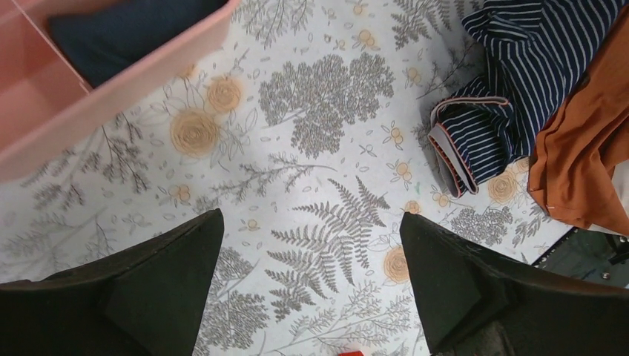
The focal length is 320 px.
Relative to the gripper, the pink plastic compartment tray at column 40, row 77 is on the left.
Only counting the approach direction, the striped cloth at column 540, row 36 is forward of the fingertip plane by 19.6 centimeters.
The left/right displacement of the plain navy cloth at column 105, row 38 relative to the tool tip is 12.6 centimeters to the left.
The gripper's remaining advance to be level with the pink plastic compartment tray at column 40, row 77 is 12.9 centimeters.
